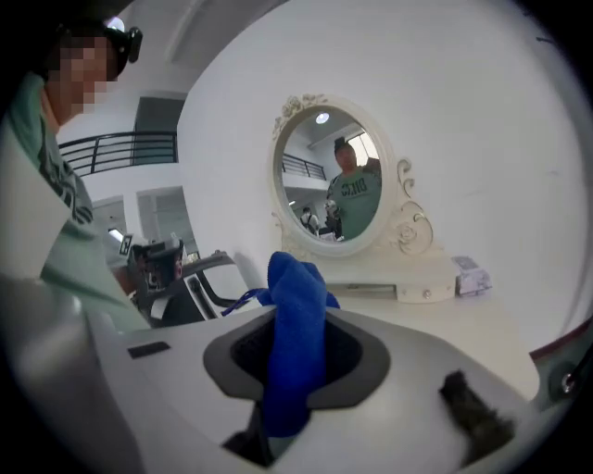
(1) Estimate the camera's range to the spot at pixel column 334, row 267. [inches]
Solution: 23.1 inches
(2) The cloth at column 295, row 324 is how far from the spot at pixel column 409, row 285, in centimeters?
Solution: 41.5 centimeters
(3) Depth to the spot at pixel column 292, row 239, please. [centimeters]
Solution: 68.5 centimeters
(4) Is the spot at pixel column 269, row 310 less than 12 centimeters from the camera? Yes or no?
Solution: yes
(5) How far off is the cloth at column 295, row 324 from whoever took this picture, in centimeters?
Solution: 7.7 centimeters
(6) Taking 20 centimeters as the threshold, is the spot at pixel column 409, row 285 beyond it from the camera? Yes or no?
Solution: yes
